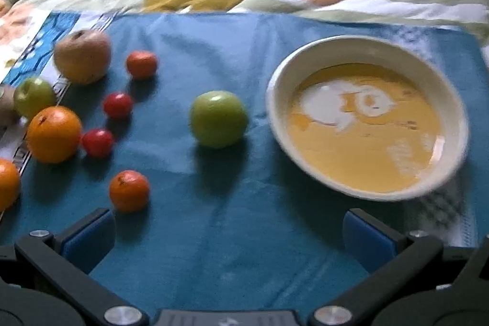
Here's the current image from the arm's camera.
Does the cream bowl at (337, 50) appear to the left or to the right of the green apple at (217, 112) in the frame?

right

As seen in the frame, should the cream bowl at (337, 50) be carried up or down to reach the green apple?

down

Can you confirm whether the green apple is narrower than 95 mm?

yes

